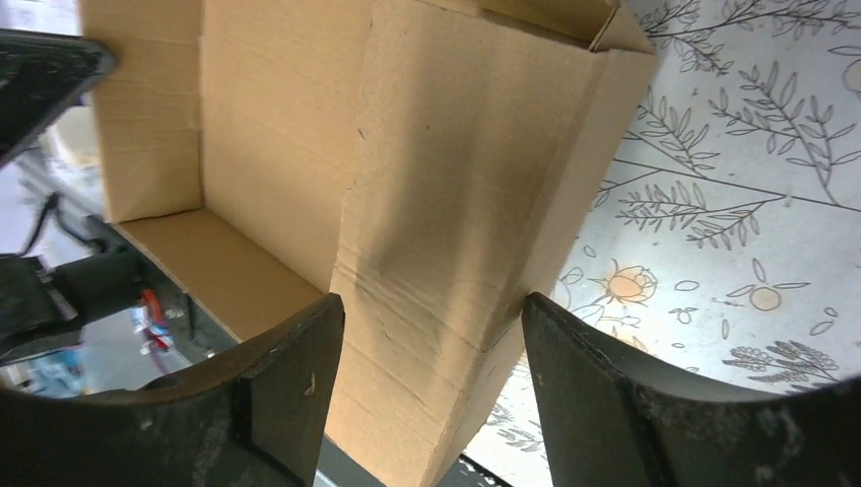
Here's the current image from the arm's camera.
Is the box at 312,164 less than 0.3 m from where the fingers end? Yes.
